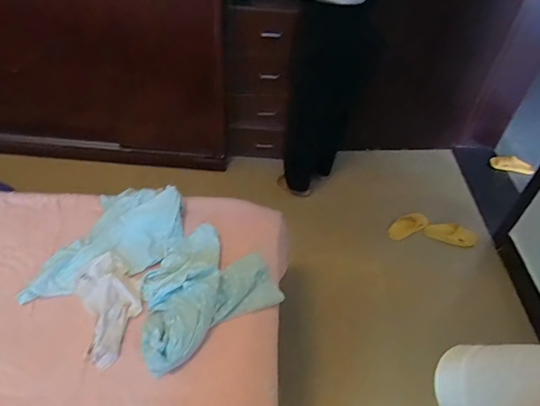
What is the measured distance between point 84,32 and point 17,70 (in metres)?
0.396

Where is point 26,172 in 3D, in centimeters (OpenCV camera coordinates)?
(-131.4, -16.3, 217.8)

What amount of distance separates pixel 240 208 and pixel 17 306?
63.4cm

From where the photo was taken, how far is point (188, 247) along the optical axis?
1104 millimetres

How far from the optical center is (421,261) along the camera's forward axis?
2.024m

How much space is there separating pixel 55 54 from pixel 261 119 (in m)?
1.051

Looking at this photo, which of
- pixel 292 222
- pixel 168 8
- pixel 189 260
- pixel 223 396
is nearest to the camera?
pixel 223 396

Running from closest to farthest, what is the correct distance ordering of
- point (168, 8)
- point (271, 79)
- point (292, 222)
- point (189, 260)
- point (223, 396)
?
point (223, 396), point (189, 260), point (168, 8), point (271, 79), point (292, 222)

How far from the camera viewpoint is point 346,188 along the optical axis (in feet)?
7.053

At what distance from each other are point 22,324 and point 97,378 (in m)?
0.240

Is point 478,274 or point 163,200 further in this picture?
point 478,274

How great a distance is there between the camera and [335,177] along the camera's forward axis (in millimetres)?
2157

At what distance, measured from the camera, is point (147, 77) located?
2081mm

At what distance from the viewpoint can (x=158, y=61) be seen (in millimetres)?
2010

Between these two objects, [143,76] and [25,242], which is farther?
[143,76]

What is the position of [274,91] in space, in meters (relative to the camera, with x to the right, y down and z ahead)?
(0.023, -0.556, 2.009)

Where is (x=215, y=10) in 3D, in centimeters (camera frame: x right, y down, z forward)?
(-22.7, -80.0, 168.3)

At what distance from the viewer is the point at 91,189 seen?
228.5 centimetres

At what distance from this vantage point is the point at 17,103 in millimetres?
2080

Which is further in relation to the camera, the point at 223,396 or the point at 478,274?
the point at 478,274

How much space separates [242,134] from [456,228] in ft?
3.849

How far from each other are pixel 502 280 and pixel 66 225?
186.0cm

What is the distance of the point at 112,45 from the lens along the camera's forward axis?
1972 millimetres
